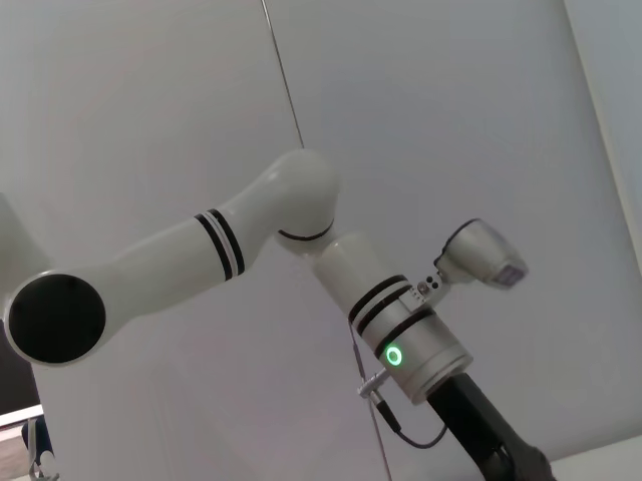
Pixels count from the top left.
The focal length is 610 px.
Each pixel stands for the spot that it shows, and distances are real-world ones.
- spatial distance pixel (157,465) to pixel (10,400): 305.9 cm
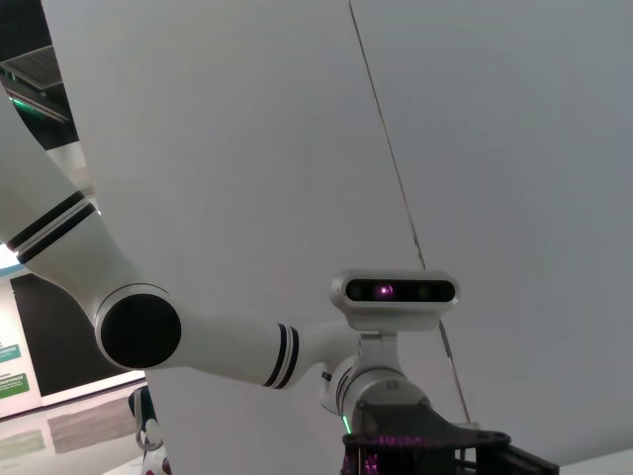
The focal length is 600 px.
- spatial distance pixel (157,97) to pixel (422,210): 41.5 cm
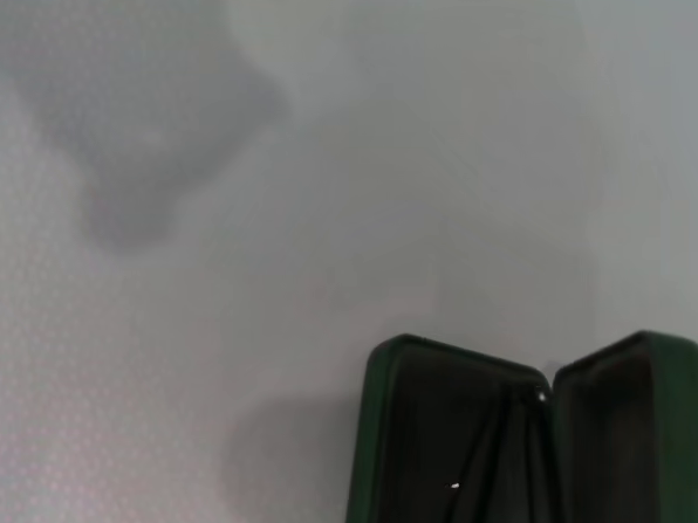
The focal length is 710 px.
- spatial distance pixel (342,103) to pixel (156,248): 8.8 cm
